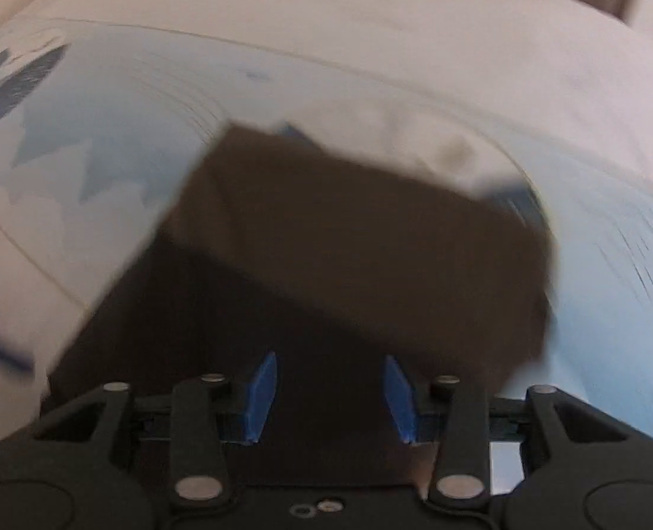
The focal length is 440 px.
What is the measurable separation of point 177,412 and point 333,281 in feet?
0.593

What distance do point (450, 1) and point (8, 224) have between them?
19.30 inches

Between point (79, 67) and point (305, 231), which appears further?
point (79, 67)

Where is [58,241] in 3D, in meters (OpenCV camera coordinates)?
(-0.208, -0.017, 0.301)

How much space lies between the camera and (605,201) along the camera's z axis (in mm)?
274

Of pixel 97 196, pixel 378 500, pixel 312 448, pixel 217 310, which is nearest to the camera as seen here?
pixel 378 500

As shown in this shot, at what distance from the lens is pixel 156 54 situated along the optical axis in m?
0.406

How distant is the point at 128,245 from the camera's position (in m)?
0.293

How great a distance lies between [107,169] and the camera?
1.082ft

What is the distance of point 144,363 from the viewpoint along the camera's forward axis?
9.63 inches

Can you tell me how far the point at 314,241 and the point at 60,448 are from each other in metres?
0.220

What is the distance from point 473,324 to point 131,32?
483mm

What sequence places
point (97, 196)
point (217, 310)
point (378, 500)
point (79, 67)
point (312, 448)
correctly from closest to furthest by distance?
point (378, 500)
point (312, 448)
point (217, 310)
point (97, 196)
point (79, 67)

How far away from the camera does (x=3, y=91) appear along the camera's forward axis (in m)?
0.429

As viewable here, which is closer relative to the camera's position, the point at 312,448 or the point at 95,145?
the point at 312,448

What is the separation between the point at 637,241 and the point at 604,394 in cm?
11.6

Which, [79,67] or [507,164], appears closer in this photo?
[507,164]

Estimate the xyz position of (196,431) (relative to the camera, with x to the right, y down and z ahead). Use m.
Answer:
(-0.023, 0.029, 0.072)

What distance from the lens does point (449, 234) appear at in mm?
266

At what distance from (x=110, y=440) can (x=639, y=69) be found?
508 millimetres

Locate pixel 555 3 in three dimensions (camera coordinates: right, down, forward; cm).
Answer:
(26.6, -30.2, 40.1)

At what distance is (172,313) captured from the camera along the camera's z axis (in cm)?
25.8

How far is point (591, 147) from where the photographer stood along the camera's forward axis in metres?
0.297
